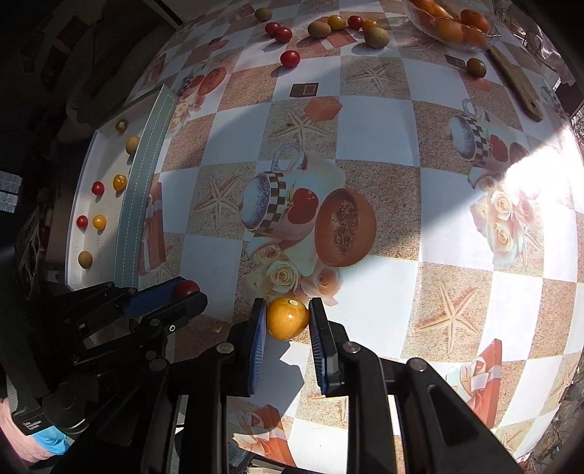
1. Does point <344, 369> appear closer to the camera than point <372, 102> in this picture? (yes/no)
yes
2. Point <304, 268> from point <452, 155>, distance? In centimetres, please. Just the number.
13.8
3. how far between point <344, 369> and point <372, 102>
In centimetres, please. Just the number.
18.4
